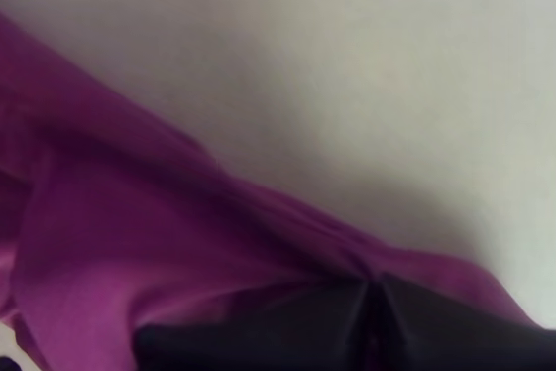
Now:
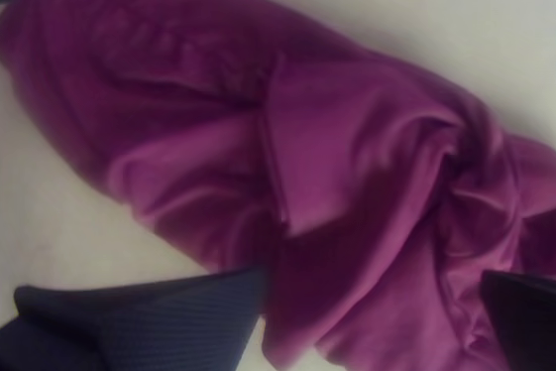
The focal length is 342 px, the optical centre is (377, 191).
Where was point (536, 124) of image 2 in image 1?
[449, 208]
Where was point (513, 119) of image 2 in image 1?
[408, 204]
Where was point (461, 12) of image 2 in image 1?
[337, 23]
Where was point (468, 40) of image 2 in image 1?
[341, 71]
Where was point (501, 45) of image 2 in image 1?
[401, 74]
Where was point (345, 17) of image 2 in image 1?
[165, 54]
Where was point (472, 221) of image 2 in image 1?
out of view
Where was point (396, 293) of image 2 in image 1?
out of view
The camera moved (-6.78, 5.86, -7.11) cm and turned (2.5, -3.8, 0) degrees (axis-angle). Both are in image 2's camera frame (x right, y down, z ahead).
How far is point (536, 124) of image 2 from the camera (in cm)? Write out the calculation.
Same point in image 1: (449, 208)
Lens distortion: too large to triangulate
Depth by eye: about 21.0 cm
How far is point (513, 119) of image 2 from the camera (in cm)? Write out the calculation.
Same point in image 1: (408, 204)
Lens distortion: too large to triangulate
Depth by eye: about 20.9 cm
